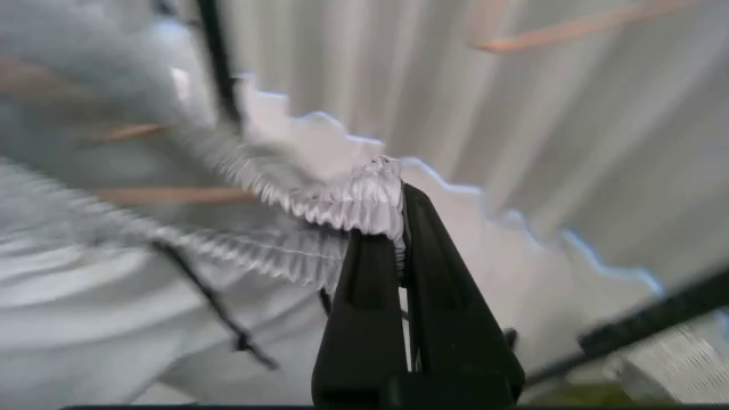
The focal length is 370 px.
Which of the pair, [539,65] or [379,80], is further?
[379,80]

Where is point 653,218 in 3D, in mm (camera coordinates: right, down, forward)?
(804, 36, 993)

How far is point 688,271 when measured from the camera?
1.052 m

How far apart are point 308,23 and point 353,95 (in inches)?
10.29

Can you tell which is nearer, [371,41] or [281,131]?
[371,41]

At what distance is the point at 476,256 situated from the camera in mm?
1138

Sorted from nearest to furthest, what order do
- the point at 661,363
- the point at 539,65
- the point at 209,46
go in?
the point at 209,46 < the point at 661,363 < the point at 539,65

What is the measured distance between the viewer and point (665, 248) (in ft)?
3.416

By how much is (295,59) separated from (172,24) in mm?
838

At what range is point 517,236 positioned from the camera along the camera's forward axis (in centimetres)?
119.8

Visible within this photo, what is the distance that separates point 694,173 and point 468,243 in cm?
58.3

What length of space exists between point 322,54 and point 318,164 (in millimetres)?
370

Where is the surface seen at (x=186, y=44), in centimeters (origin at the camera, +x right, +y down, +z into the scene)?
(-76.5, -69.8, 158.3)

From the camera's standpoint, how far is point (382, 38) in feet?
3.456

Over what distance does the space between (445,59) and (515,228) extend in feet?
1.938

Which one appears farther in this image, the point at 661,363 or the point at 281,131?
the point at 281,131

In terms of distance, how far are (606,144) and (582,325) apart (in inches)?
20.55

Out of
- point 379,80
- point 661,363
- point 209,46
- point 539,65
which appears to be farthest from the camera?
point 379,80

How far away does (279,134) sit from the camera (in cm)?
135.6

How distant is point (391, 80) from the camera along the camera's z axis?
44.90 inches

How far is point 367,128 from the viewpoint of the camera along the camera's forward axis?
1330 mm

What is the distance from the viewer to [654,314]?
43.5 centimetres

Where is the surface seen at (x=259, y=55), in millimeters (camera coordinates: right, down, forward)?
(-378, -552, 1345)
